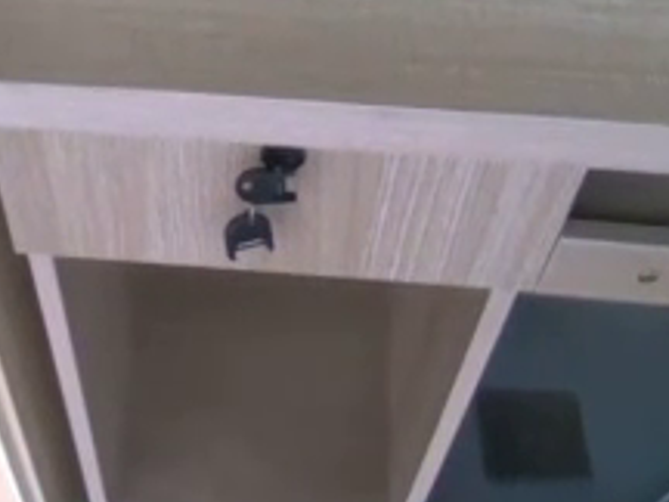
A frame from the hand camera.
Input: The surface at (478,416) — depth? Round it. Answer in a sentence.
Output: The depth of the surface at (478,416) is 118 cm.
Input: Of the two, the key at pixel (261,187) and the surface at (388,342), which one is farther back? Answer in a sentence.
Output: Measured from the camera, the farther of the key at pixel (261,187) and the surface at (388,342) is the surface at (388,342).
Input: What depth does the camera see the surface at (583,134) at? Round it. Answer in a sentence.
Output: The depth of the surface at (583,134) is 47 cm.
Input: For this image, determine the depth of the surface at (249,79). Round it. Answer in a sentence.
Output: In this image, the depth of the surface at (249,79) is roughly 46 cm.
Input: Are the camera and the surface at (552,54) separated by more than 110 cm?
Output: no
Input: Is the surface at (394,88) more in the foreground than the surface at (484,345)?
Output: yes
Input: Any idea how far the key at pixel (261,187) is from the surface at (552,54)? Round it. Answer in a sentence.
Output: The segment joining the key at pixel (261,187) and the surface at (552,54) has a length of 14 cm.
